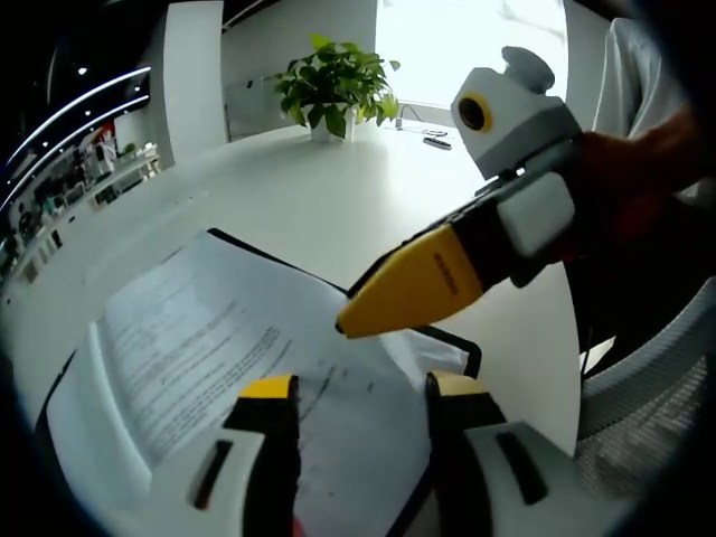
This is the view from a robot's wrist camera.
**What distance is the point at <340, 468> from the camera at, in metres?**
0.081

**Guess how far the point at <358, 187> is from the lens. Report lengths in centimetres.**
35.0

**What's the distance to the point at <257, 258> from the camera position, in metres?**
0.205

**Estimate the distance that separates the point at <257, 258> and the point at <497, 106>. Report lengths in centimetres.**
22.0

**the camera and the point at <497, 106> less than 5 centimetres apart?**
No

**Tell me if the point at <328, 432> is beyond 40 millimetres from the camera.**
Yes

